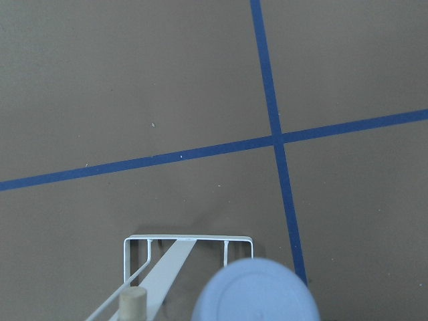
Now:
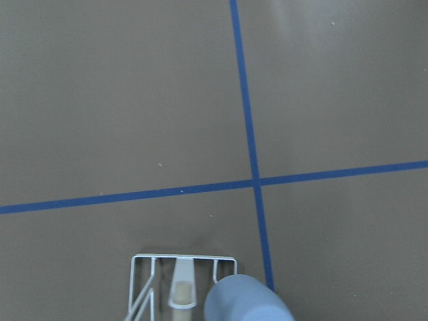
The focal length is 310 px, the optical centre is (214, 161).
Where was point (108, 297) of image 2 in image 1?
[103, 285]
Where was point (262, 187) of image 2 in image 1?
[285, 145]
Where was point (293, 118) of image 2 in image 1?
[326, 48]
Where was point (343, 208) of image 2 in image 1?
[401, 168]
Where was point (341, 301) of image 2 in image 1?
[399, 292]
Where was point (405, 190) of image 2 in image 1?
out of view
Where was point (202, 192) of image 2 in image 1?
[206, 157]
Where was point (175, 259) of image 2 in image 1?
[174, 241]
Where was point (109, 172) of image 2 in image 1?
[92, 138]
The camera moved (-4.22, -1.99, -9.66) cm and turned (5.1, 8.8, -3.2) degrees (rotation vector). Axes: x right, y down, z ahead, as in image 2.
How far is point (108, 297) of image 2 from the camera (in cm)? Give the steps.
Same point in image 1: (103, 285)
Lens distortion: small
Corrected for the turn = (103, 285) rotated by (-5.1, -8.8, 3.2) degrees = (31, 321)
Disparity in x = 31 − 108 = -77 px
Pixels from centre = 31 − 214 = -183 px
Depth = (focal length × move right − pixels from centre × move ahead) ÷ disparity = (310 × (-4.22) − (-183) × (-9.66)) ÷ (-77) = (-1308.2 − 1767.78) ÷ (-77) = -3075.98 ÷ (-77) = 39.9 cm
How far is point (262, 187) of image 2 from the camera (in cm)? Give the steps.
Same point in image 1: (285, 145)
Lens distortion: small
Corrected for the turn = (285, 145) rotated by (-5.1, -8.8, 3.2) degrees = (236, 175)
Disparity in x = 236 − 262 = -26 px
Pixels from centre = 236 − 214 = 22 px
Depth = (focal length × move right − pixels from centre × move ahead) ÷ disparity = (310 × (-4.22) − 22 × (-9.66)) ÷ (-26) = (-1308.2 − (-212.52)) ÷ (-26) = -1095.68 ÷ (-26) = 42.1 cm
